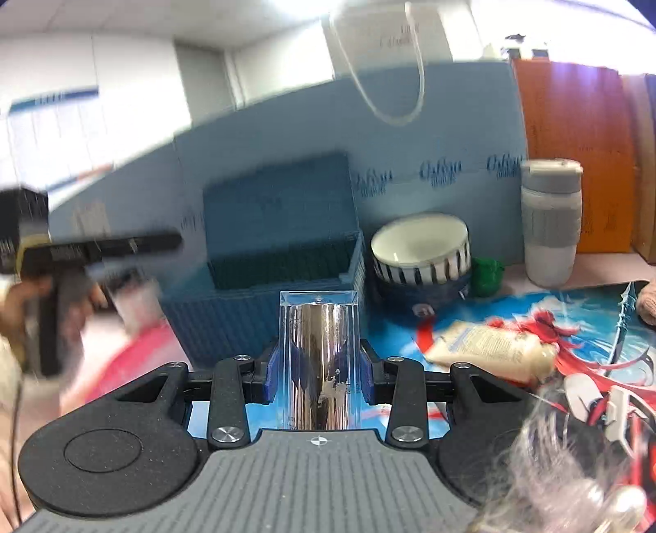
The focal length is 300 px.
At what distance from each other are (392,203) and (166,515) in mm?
364

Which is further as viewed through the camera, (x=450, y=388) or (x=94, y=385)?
(x=94, y=385)

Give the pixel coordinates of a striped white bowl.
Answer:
[422,254]

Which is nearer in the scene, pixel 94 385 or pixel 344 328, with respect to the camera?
pixel 344 328

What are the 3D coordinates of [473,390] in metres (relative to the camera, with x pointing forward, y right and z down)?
(0.071, 0.042, 0.032)

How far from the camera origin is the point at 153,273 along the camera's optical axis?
52.0 cm

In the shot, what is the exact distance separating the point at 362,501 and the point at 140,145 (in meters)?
2.981

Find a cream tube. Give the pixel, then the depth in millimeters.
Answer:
(492, 349), 211 millimeters

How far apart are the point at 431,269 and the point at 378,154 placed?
6.00 inches

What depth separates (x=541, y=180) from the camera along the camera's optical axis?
9.78 inches

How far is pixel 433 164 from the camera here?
324mm

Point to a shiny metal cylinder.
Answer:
(322,349)

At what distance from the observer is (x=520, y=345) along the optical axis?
0.629ft

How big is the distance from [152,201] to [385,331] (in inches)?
16.41

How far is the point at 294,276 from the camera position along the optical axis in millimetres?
368

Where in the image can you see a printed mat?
(595, 312)

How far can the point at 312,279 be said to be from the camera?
1.193ft

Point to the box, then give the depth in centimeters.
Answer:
(267, 295), 26.4 centimeters

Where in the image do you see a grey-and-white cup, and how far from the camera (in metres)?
(552, 222), 0.254 metres

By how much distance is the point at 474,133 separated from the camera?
0.973ft

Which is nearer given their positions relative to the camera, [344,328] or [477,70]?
[344,328]

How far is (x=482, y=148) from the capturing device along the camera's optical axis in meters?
0.302

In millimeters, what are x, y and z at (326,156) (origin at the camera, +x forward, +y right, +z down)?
(339, 12, -135)
